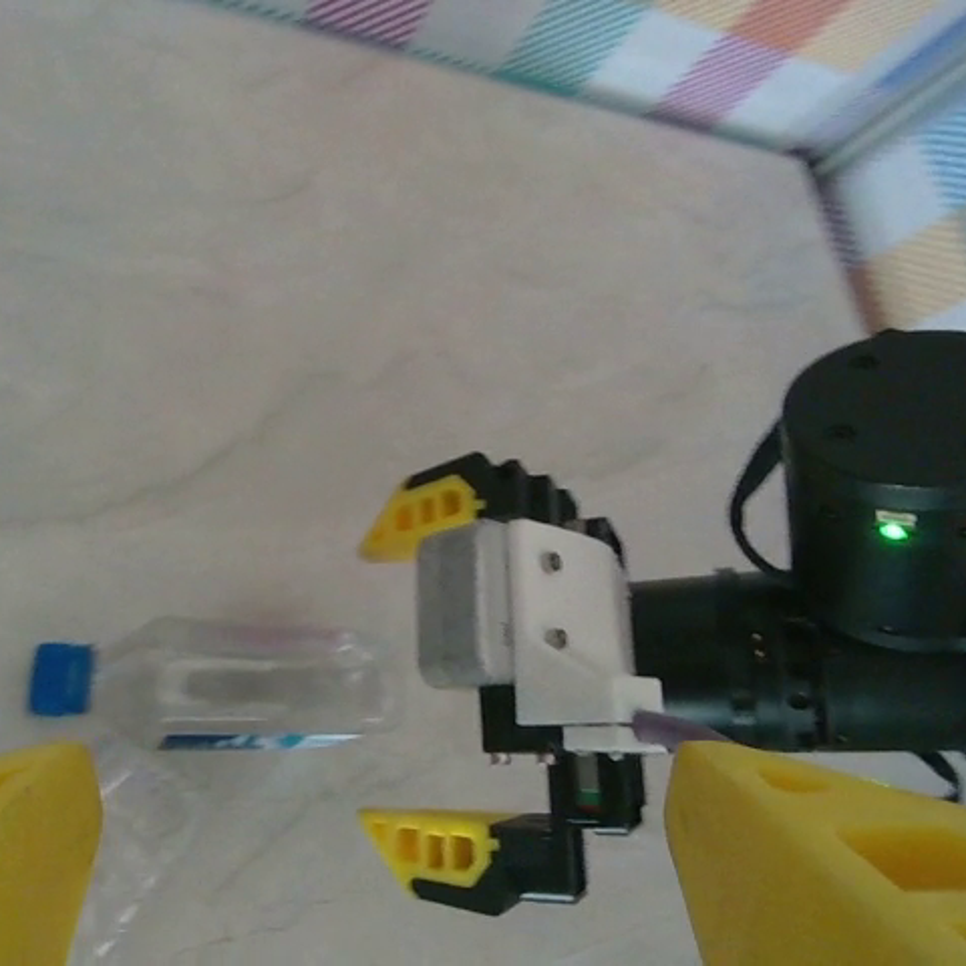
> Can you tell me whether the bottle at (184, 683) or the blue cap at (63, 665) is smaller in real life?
The blue cap.
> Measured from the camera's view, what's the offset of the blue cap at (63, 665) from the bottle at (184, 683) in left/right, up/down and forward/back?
3.6 cm left, then 2.2 cm up, then 5.7 cm back.
